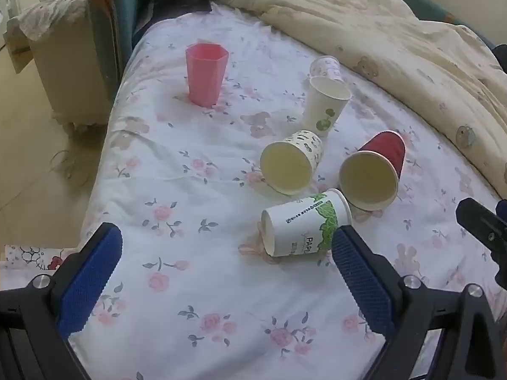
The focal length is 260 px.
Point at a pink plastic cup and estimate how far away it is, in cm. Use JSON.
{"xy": [206, 85], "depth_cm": 40.2}
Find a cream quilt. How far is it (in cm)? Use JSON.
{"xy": [343, 9], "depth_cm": 73.7}
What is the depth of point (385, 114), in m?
0.458
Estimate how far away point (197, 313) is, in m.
0.206
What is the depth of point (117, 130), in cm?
36.2
